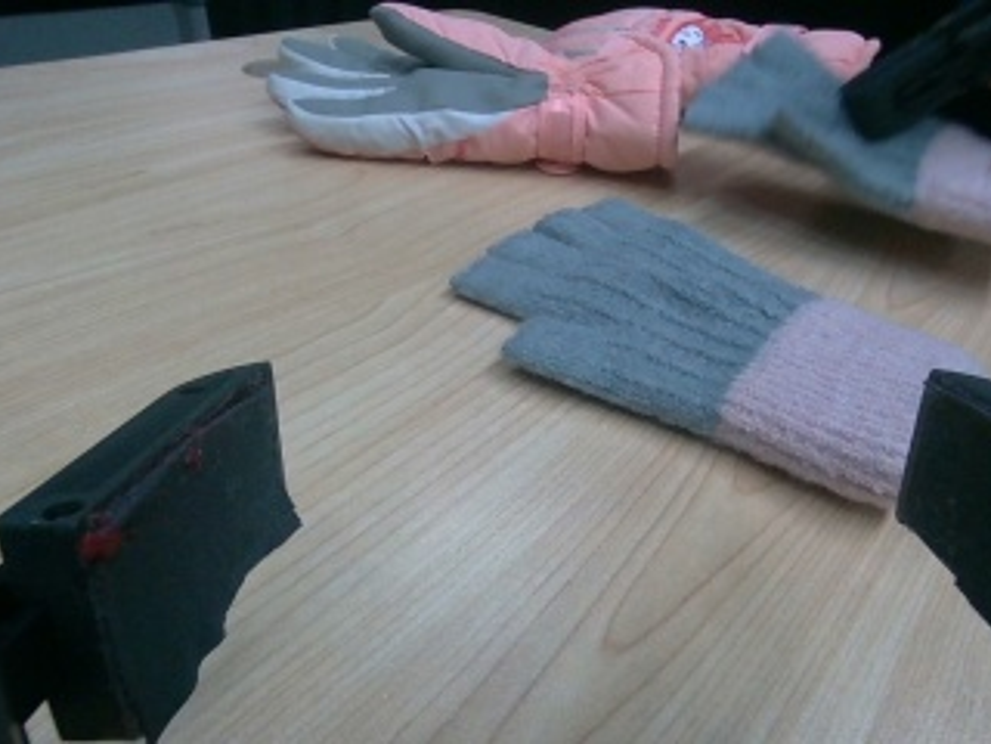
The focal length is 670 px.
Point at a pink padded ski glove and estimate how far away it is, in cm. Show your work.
Pixel: (481, 100)
Edge pixels: (274, 73), (679, 100)
Apparent span = √((679 - 274)² + (100 - 73)²) = 406 px
Actual span ≈ 20.2 cm
Depth = focal length · actual span / apparent span = 670 · 20.2 / 406 = 33.3 cm
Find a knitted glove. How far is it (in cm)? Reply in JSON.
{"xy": [936, 178], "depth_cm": 25.6}
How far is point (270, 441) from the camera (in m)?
0.092
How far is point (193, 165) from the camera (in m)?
0.306
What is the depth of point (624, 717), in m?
0.126
